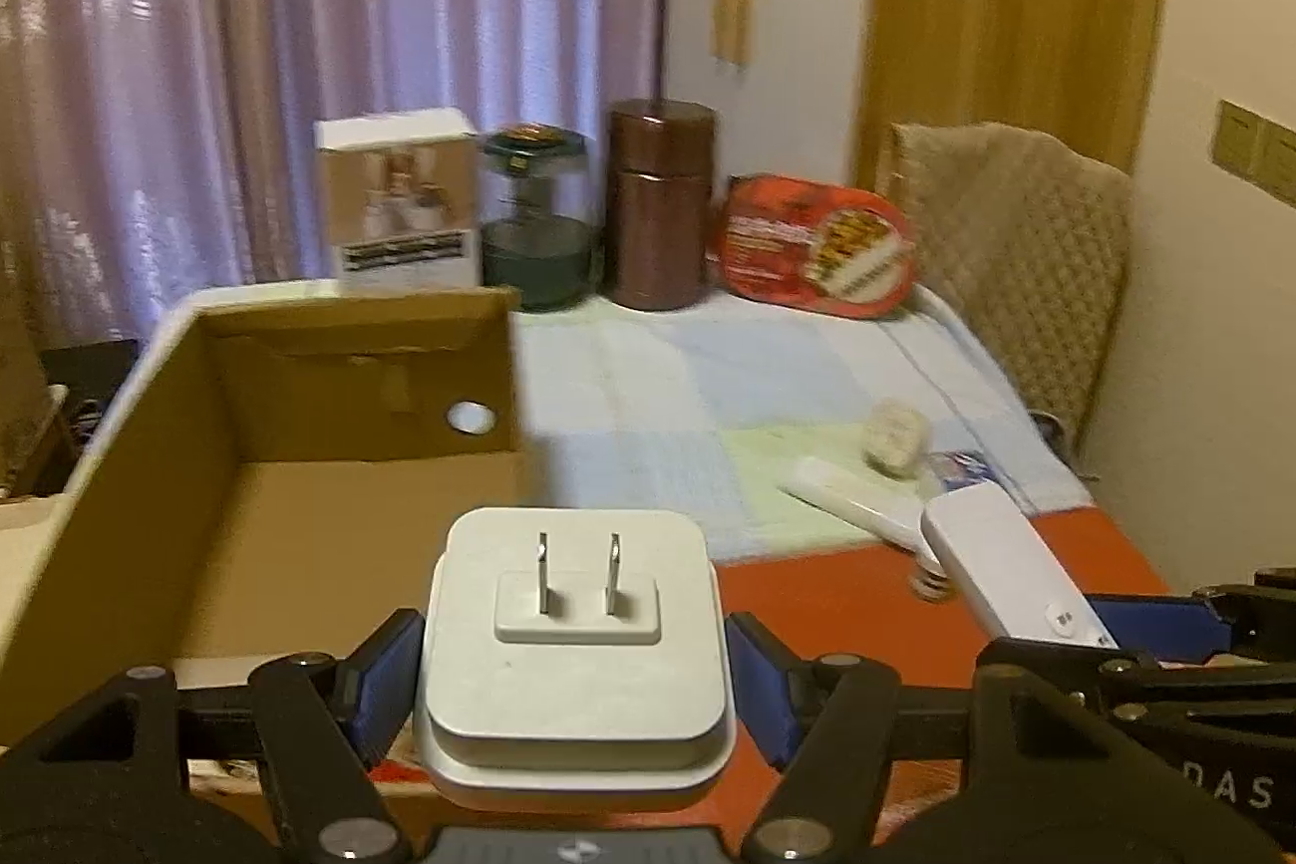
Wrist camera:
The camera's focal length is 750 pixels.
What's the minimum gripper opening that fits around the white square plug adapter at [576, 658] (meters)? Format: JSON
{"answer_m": 0.05}
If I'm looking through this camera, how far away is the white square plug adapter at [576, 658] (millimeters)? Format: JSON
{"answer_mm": 120}
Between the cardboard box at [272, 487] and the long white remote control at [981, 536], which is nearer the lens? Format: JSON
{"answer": "long white remote control"}
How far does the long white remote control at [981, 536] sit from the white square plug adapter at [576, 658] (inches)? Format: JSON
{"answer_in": 6}
